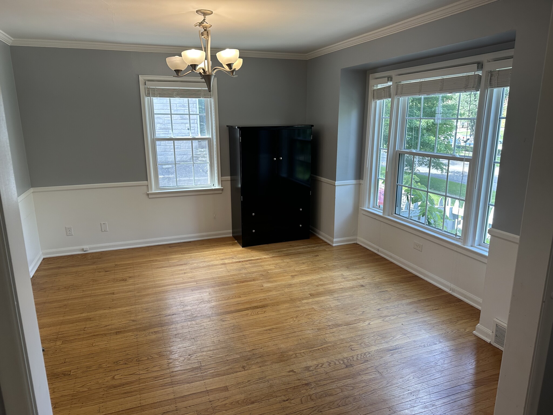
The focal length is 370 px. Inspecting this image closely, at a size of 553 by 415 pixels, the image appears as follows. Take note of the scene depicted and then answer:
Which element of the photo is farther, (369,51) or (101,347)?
(369,51)

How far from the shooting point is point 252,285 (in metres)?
3.72

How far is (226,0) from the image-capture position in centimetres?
265

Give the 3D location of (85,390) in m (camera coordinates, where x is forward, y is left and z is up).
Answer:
(2.28, 1.19, -1.13)

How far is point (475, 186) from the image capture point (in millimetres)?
3258

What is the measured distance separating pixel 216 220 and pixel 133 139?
1514 millimetres

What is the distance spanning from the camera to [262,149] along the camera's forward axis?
15.2 feet

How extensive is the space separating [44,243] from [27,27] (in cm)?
241

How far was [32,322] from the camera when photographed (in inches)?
45.1

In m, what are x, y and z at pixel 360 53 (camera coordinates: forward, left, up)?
(4.00, -0.91, 1.67)

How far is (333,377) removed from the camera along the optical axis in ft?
7.85

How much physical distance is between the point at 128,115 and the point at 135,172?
0.70 m

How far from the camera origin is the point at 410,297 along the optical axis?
3.46 meters

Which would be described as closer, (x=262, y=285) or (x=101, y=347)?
(x=101, y=347)

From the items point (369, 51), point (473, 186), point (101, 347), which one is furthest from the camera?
point (369, 51)

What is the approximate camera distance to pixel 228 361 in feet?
8.36

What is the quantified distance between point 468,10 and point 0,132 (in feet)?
10.0

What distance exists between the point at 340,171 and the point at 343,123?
60 cm

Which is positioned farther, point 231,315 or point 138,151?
point 138,151

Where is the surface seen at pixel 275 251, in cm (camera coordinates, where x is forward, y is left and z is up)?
(468, 1, -56)

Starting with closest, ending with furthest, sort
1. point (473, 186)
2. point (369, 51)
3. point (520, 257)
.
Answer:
point (520, 257) < point (473, 186) < point (369, 51)

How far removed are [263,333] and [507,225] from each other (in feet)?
6.44

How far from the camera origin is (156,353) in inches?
104
